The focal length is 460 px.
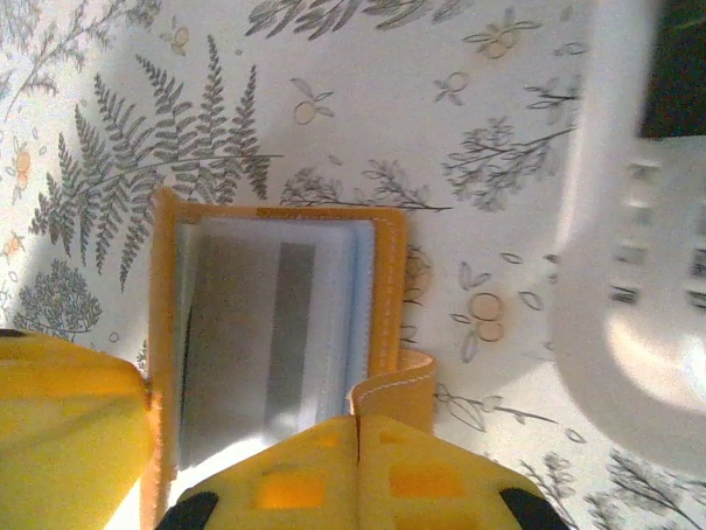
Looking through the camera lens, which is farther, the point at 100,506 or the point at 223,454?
the point at 223,454

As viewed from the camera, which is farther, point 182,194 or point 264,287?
point 182,194

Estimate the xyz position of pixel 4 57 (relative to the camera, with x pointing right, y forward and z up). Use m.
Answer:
(-0.194, 0.251, 0.115)

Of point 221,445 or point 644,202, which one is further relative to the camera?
point 221,445

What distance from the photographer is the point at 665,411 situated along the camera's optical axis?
0.104 metres

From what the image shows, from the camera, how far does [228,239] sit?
146 millimetres

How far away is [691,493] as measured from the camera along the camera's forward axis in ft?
0.333

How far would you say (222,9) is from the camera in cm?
17.3

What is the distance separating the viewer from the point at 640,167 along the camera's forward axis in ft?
0.353

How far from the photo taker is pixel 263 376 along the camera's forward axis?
0.464 ft

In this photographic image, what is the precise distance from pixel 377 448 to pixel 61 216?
0.215 m

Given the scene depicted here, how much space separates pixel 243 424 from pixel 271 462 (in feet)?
0.253

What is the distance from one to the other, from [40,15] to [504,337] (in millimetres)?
275

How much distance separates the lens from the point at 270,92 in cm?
16.1

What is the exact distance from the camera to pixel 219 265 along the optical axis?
0.484ft

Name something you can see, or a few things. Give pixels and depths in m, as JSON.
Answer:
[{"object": "grey striped card", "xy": [257, 340], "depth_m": 0.142}]

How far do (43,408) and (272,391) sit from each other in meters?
0.064

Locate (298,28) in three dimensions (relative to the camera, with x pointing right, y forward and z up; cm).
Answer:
(-1.9, 15.6, 8.1)
